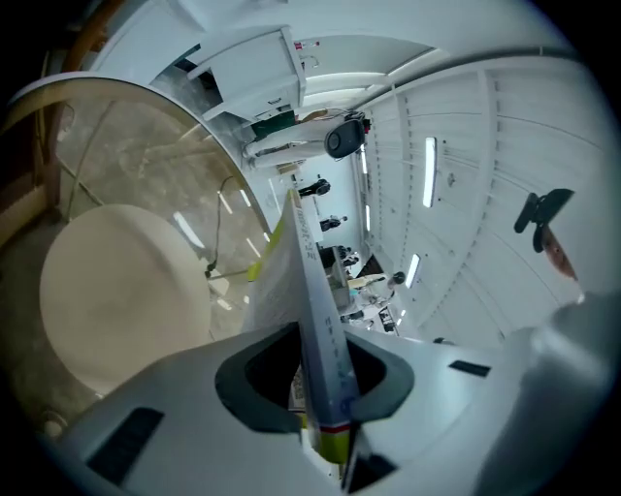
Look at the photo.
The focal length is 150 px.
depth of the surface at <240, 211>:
14.8in
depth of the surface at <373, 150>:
158.1in
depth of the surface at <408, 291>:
163.5in
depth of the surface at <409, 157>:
102.1in
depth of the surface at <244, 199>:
14.6in
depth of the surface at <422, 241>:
119.4in
